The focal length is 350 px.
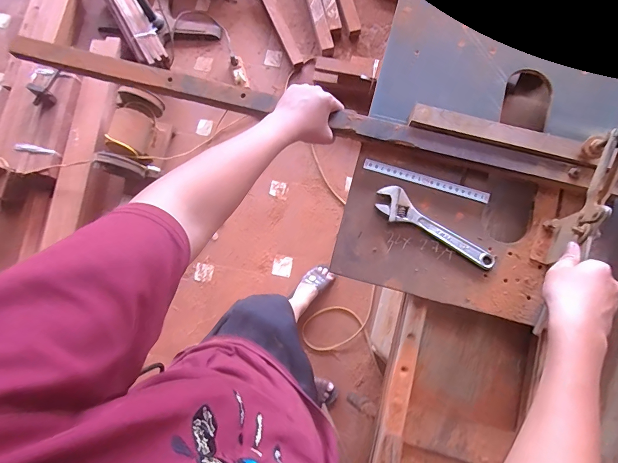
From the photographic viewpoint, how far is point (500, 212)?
1.919 ft

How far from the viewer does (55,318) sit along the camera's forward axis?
18.1 cm

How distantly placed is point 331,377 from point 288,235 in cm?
56.4

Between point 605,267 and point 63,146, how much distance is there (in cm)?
163.6

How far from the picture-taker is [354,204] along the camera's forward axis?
1.772 ft

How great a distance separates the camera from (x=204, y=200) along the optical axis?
0.335 meters

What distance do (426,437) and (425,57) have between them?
0.616 metres

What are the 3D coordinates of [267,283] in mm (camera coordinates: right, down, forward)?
(-161, 203, 1354)

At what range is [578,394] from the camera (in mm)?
314

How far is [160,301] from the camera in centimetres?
24.9

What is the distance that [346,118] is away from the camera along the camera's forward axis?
1.787ft

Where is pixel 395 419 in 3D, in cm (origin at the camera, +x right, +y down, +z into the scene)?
(12.7, 27.5, 50.4)

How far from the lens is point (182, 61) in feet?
5.092

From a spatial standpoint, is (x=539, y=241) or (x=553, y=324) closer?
(x=553, y=324)

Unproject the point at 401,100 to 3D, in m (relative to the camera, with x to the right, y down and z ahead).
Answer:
(0.160, -0.225, 0.592)

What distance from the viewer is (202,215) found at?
33.2 cm

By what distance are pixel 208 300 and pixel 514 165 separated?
1139 millimetres

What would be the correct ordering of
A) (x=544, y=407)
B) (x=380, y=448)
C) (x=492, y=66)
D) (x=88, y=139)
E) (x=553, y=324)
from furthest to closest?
(x=88, y=139) > (x=492, y=66) > (x=380, y=448) > (x=553, y=324) > (x=544, y=407)

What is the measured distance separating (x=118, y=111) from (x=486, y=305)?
137.4 centimetres

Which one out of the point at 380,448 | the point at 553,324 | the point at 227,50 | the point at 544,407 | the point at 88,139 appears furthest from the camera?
the point at 227,50

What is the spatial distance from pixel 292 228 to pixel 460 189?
917mm

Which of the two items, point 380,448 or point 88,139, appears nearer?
point 380,448

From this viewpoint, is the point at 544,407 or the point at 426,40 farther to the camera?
the point at 426,40
